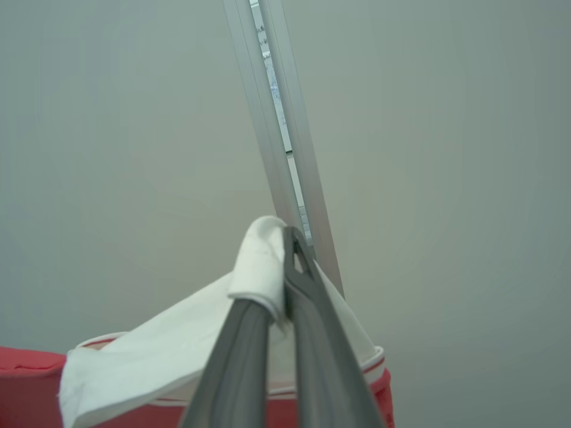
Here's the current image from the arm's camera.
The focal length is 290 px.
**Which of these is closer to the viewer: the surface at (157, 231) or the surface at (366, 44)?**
That's the surface at (366, 44).

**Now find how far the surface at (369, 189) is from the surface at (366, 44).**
Straight line: 215 millimeters.

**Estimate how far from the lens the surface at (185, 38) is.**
Roughly 453 millimeters from the viewpoint.

